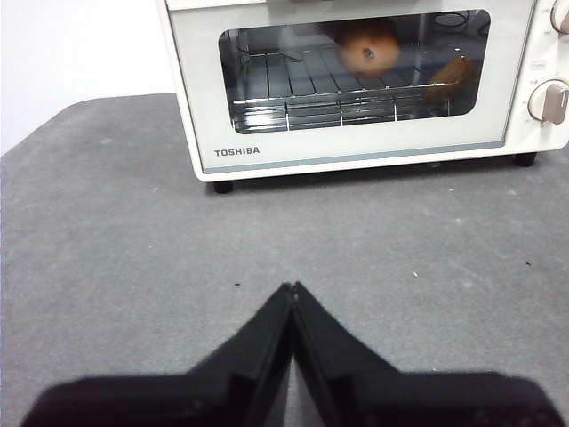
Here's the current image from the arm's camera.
If we only count the gripper's forward direction, how far is the oven at (373, 151) from the fingertips? (Unit: centimetres)
=> about 27.7 cm
From the jaws, how far left or right is the oven at (373, 151)? (Unit: centimetres)
=> right: 7.8 cm
